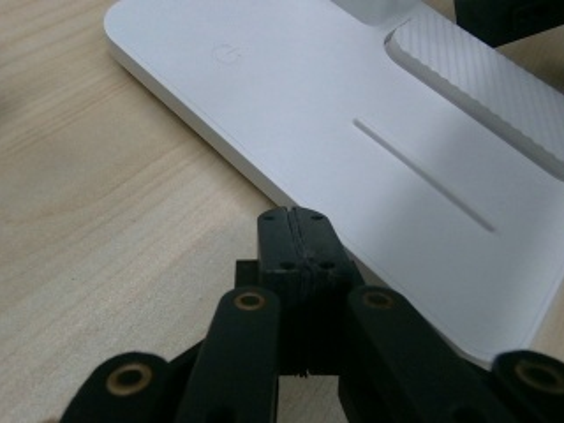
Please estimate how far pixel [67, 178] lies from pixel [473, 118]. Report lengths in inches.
Approximately 5.5in.
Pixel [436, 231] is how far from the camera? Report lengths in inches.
Approximately 4.5in.
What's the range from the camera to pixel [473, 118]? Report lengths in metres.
Approximately 0.142m.
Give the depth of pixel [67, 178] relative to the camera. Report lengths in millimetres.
Approximately 111mm.
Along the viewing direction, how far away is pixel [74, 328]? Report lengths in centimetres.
Approximately 9.2cm.
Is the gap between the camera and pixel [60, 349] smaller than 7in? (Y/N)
Y.
